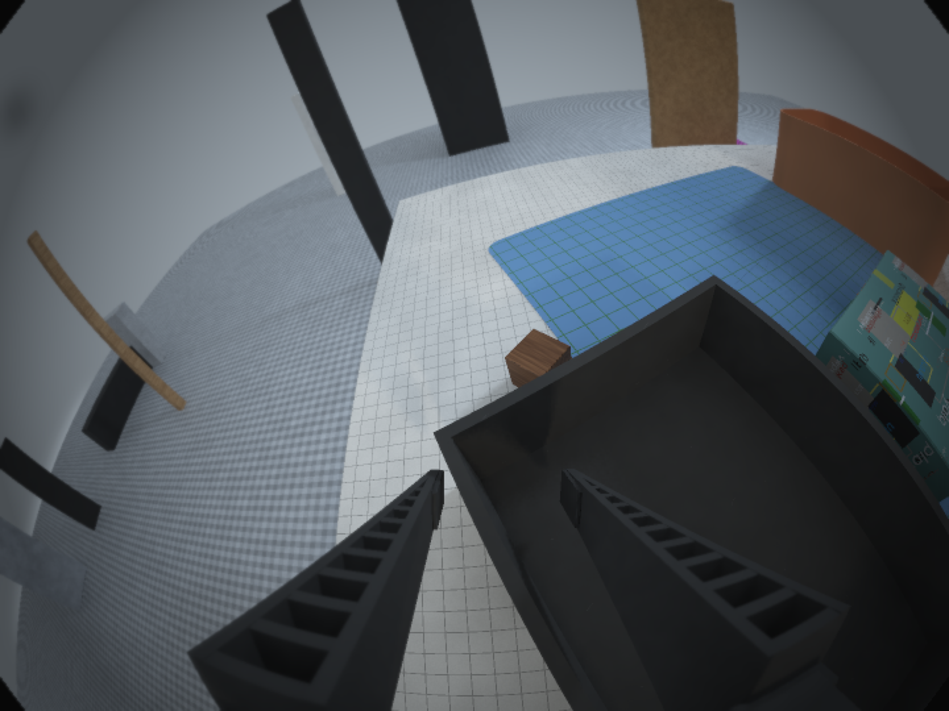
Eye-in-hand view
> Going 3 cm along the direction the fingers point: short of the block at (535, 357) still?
Yes
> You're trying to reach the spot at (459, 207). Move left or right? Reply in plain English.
Left, judging by the image.
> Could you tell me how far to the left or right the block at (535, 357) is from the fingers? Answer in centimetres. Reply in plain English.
Roughly 1.9 cm to the right for the block at (535, 357).
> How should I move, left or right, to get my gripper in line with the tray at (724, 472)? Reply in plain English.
Right, I think.
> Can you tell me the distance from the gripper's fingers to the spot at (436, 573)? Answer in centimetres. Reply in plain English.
5.5 cm, roughly.
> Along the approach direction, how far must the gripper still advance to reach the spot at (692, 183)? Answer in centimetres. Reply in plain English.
Around 16.7 cm forward.
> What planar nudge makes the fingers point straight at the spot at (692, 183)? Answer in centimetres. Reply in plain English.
Adjust 22.0 cm to the right and 23.9 cm up.
